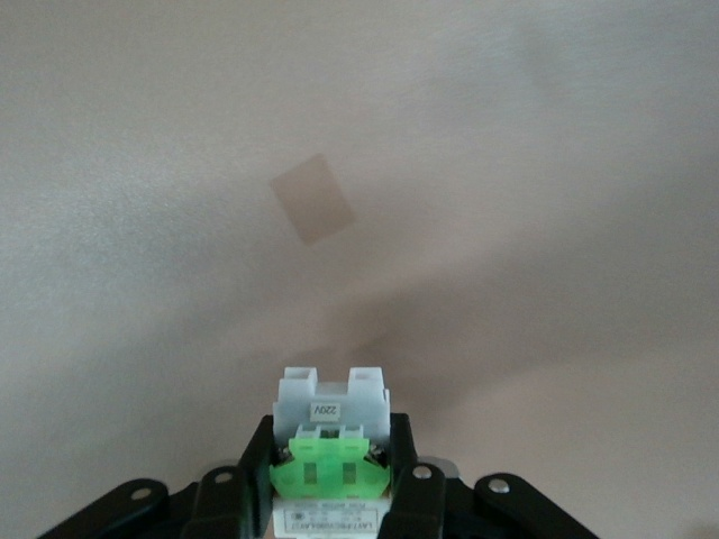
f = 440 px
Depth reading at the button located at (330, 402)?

The estimated depth of the button located at (330, 402) from the camera is 13.4 centimetres.

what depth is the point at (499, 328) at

The distance from the camera to the point at (499, 328) comes out to 18.9 centimetres.

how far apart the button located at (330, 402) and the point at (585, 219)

The straight-line distance between the button located at (330, 402) and the point at (585, 219) is 12.5 centimetres.

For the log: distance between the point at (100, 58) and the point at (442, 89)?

The vector from the point at (100, 58) to the point at (442, 89) has a length of 12.9 centimetres.

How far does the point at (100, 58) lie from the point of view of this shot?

The camera sees the point at (100, 58) at a depth of 16.2 centimetres.

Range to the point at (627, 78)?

By my estimate, the point at (627, 78) is 16.2 centimetres from the camera.

